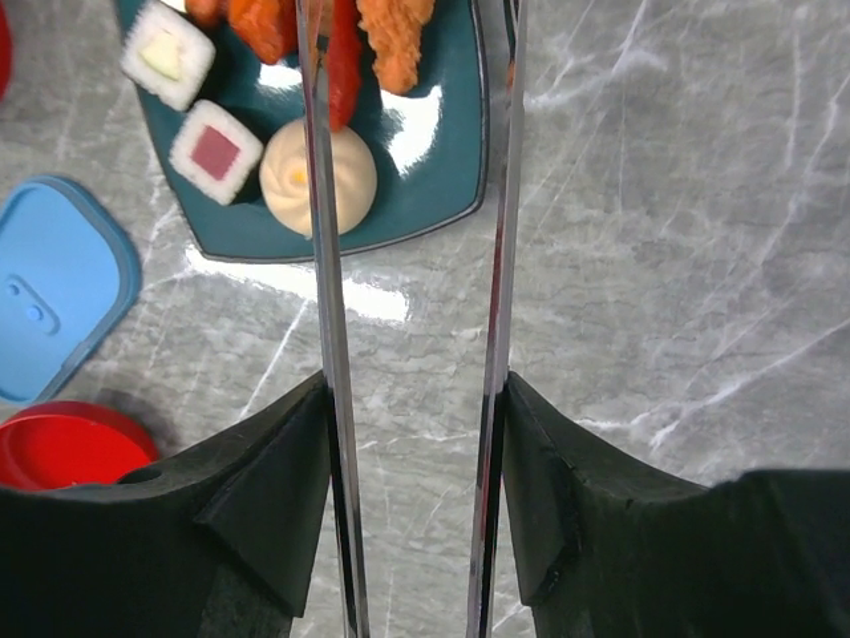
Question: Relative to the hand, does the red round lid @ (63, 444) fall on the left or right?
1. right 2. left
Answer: 2

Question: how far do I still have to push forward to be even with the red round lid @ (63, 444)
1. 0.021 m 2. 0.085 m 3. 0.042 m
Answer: 2

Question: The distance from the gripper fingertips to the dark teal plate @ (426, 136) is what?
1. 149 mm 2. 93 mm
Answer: 1

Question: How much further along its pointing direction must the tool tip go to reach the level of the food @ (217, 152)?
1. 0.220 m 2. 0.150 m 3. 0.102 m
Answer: 2

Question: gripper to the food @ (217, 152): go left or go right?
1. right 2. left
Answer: 2

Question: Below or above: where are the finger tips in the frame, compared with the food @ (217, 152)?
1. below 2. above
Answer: 1

